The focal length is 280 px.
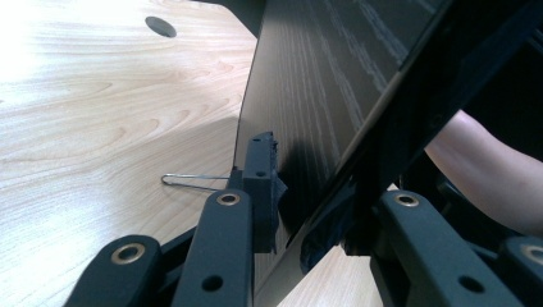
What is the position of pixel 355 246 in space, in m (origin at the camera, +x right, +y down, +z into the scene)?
(0.026, 0.029, 0.086)

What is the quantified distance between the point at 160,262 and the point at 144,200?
214 mm

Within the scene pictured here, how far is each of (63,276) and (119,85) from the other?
0.694 feet

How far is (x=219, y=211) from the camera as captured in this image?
7.2 cm

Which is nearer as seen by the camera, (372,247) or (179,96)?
(372,247)

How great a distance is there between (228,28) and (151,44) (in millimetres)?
220

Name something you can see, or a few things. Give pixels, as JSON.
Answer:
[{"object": "thin metal wire", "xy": [192, 183]}]

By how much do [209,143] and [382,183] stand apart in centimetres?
30.0

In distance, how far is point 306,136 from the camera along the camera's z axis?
87mm

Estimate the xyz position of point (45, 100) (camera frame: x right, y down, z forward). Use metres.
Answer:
(-0.211, -0.050, 0.257)

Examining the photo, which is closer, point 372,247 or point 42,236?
point 372,247

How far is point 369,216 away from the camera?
3.15 inches

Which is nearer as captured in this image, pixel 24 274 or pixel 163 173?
pixel 24 274

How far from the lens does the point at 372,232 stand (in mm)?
81

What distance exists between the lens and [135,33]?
39.2 centimetres

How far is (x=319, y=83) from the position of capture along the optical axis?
83 mm

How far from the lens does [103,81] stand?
30.9cm

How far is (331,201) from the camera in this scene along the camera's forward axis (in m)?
0.07
